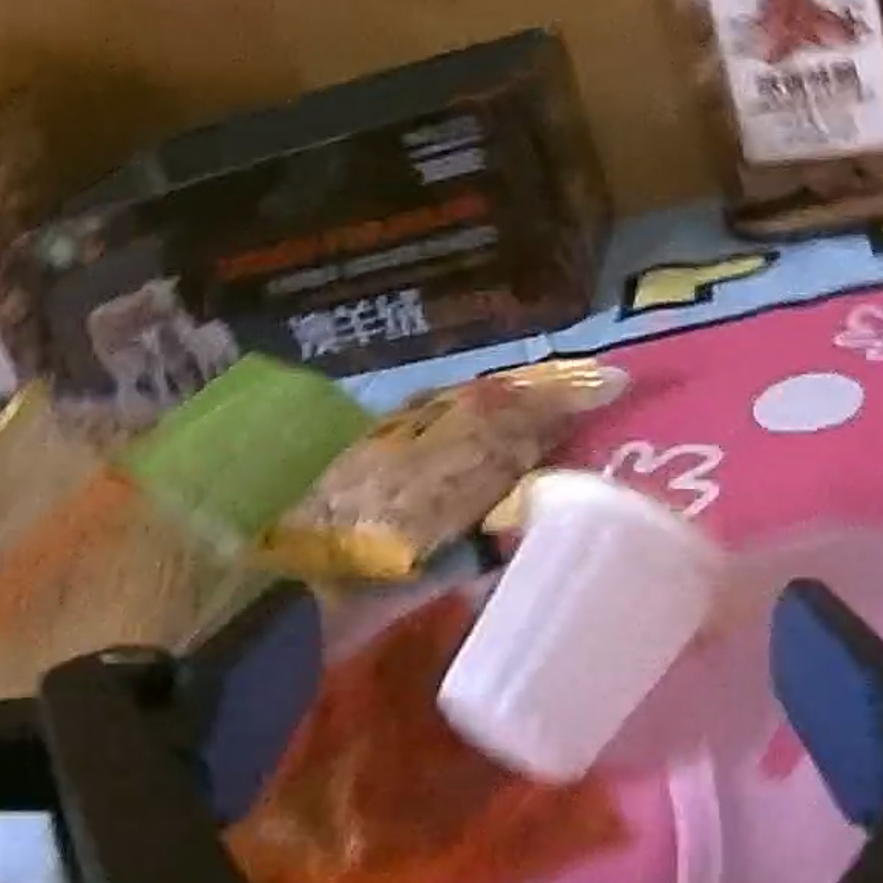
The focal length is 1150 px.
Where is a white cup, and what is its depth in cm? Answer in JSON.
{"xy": [575, 640], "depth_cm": 19.0}
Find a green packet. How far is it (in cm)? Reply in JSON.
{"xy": [250, 449], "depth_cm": 31.6}
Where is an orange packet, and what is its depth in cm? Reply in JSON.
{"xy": [420, 805], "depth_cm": 19.2}
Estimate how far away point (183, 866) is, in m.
0.063
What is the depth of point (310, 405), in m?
0.336
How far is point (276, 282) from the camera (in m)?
0.388
